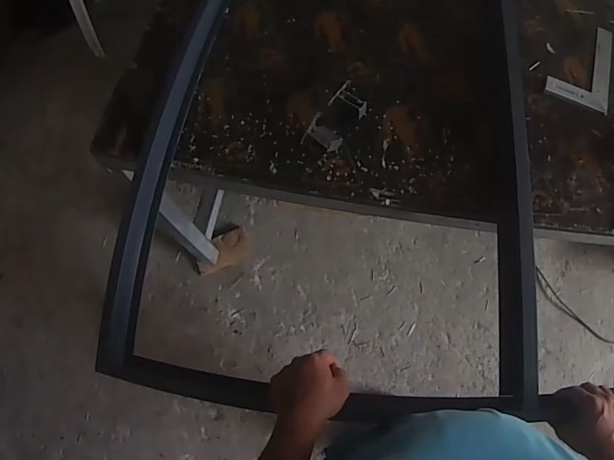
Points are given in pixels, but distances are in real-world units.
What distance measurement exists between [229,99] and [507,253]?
511 mm

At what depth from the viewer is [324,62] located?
0.774m

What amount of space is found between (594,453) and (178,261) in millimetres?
1251

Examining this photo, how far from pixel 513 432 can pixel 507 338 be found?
233 millimetres

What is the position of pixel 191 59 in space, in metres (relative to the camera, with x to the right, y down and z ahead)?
(-0.215, -0.284, 0.752)

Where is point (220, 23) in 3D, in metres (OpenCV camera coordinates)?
(-0.183, -0.380, 0.810)

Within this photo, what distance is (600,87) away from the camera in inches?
27.83

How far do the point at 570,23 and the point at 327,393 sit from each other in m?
0.843

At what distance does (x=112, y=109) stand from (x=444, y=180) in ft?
1.930

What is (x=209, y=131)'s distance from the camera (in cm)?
73.8

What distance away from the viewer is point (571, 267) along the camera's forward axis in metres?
1.312

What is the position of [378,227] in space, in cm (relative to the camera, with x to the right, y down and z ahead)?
(22.4, -0.7, 143.5)

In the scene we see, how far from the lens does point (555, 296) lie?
1.304 metres

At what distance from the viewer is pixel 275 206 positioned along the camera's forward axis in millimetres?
1473

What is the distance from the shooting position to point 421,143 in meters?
0.704

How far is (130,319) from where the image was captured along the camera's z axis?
635 millimetres

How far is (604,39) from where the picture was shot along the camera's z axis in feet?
2.456
